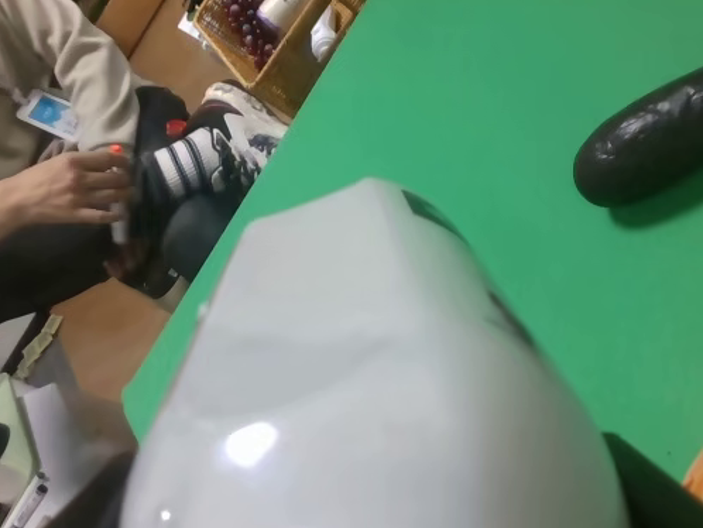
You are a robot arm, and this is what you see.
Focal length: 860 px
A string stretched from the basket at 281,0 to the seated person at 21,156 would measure 40.4 centimeters.
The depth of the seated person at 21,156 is 114.1 centimeters.
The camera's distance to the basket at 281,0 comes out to 117.1 centimeters.
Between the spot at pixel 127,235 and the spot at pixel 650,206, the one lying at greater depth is the spot at pixel 127,235.
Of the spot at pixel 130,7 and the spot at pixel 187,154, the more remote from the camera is the spot at pixel 130,7.
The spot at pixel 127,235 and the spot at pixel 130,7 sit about 227.0 centimeters from each other.
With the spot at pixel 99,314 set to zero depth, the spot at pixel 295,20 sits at -143.8 centimeters.
